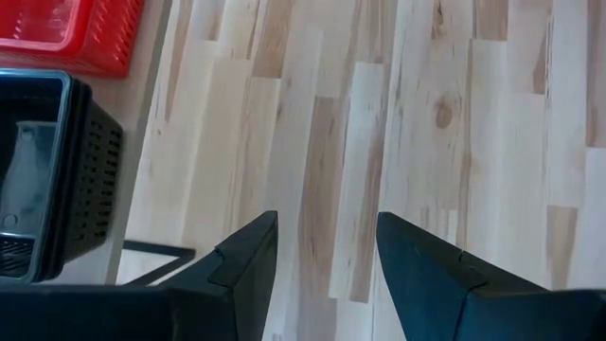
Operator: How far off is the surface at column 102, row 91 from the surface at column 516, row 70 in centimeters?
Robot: 43.1
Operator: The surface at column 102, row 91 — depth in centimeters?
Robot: 23.5
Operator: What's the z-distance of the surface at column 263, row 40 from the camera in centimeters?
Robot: 39.2
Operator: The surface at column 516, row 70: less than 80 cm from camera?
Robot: yes
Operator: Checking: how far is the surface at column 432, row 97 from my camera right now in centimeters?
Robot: 36.5
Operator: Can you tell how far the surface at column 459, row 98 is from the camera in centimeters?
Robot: 36.2
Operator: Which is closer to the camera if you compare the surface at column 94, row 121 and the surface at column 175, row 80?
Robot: surface at column 94, row 121
